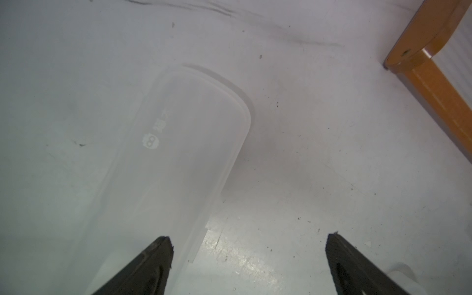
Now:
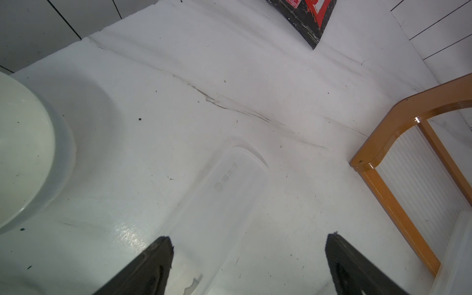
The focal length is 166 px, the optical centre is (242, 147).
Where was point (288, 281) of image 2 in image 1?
[299, 251]
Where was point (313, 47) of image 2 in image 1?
out of view
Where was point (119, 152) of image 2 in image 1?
out of view
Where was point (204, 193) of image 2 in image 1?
[144, 156]
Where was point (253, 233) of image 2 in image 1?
[236, 200]
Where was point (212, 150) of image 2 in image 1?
[139, 86]
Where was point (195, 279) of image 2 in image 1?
hidden
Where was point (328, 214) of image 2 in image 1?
[351, 151]
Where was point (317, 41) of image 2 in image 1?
out of view
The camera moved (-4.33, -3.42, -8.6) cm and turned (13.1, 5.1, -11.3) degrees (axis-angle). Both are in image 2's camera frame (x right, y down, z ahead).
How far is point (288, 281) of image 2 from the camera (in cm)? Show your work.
In image 1: (299, 251)
Lens distortion: small, but non-square pixels can throw off triangulation
Depth ≈ 21.8 cm
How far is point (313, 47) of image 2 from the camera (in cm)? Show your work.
In image 1: out of view, so can't triangulate
Depth ≈ 27.7 cm
